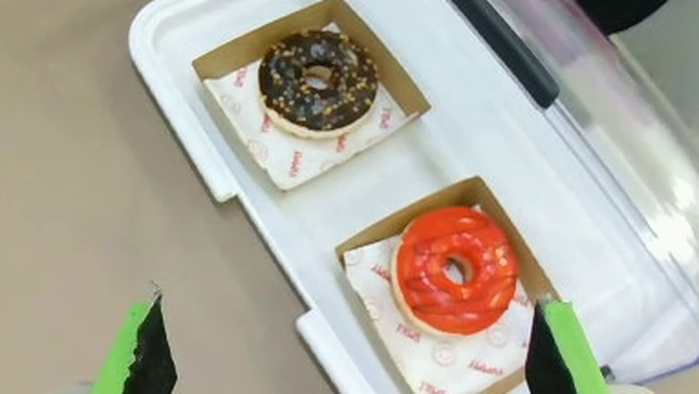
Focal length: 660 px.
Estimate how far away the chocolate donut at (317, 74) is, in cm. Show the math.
True size ≈ 9.2 cm
Opposite edges: (258, 83), (377, 83)
Apparent size = 377 − 258 = 119 px
Distance = focal length × true size / apparent size = 660 × 9.2 / 119 = 51.0 cm
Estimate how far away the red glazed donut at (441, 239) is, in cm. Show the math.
True size ≈ 9.0 cm
Opposite edges: (454, 207), (454, 334)
Apparent size = 334 − 207 = 127 px
Distance = focal length × true size / apparent size = 660 × 9.0 / 127 = 46.8 cm
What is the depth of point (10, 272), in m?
0.431
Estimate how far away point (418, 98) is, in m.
0.518
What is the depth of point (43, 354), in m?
0.410
